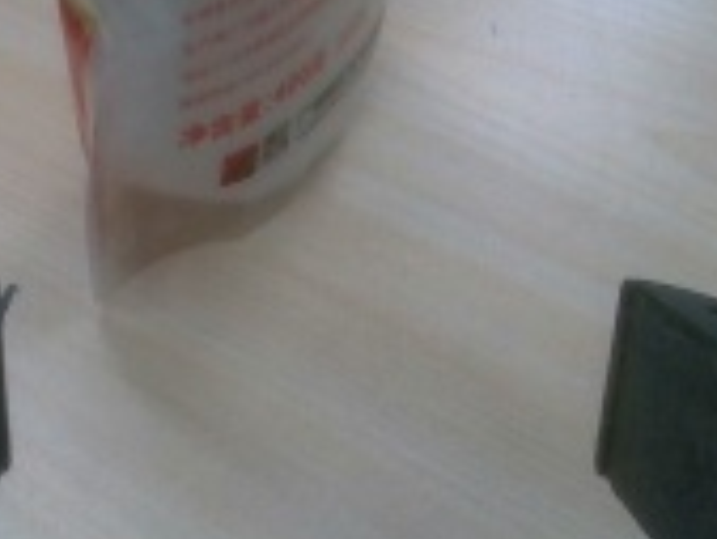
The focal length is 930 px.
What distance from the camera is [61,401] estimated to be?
0.538 feet

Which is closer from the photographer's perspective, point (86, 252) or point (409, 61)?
point (86, 252)

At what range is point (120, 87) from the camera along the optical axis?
0.145 meters

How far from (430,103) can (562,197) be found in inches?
1.57

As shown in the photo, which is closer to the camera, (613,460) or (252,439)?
(613,460)

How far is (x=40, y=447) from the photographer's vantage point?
0.158 m

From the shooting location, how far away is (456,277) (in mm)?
194

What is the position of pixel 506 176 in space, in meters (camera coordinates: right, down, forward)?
(0.032, -0.021, 0.216)

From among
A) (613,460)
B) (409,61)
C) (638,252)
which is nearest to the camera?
(613,460)

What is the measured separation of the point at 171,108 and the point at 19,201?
0.063 meters

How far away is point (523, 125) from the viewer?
0.228 metres

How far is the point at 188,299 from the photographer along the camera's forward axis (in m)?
0.183

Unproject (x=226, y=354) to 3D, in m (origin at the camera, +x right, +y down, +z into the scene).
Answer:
(-0.026, 0.016, 0.176)

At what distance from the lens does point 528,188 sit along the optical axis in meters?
0.214

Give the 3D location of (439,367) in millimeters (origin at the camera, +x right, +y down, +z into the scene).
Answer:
(15, 19, 180)

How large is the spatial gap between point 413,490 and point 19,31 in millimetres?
158

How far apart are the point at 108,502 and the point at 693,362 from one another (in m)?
0.101

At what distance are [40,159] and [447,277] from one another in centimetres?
9.5

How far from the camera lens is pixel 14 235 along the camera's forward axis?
0.618ft

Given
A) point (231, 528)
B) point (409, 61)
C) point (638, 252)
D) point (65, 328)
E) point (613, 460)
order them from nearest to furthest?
1. point (613, 460)
2. point (231, 528)
3. point (65, 328)
4. point (638, 252)
5. point (409, 61)

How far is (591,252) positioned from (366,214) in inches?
1.87

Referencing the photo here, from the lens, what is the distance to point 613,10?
26.2cm

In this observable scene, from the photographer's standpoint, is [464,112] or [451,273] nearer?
[451,273]
